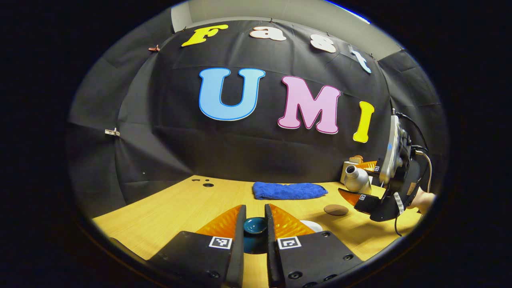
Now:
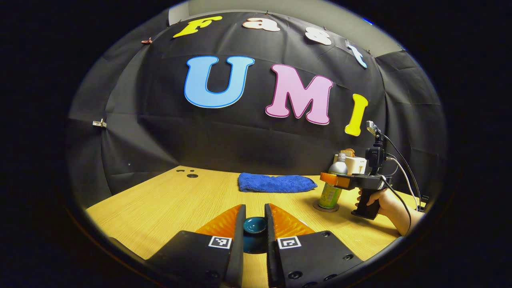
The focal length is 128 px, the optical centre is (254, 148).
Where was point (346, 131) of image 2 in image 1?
[354, 138]
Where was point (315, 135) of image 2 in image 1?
[325, 144]
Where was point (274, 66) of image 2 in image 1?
[284, 78]
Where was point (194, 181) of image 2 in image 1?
[210, 190]
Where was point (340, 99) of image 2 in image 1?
[347, 106]
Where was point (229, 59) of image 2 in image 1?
[240, 71]
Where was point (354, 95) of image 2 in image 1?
[361, 102]
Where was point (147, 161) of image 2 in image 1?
[162, 170]
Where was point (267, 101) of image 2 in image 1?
[279, 113]
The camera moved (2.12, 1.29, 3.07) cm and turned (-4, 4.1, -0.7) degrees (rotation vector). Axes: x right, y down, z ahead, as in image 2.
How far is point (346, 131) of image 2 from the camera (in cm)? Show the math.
Same point in image 1: (354, 138)
Lens distortion: too large to triangulate
Estimated depth ~ 63.0 cm
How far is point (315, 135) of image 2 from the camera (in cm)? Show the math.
Same point in image 1: (325, 144)
Lens distortion: too large to triangulate
Estimated depth ~ 62.8 cm
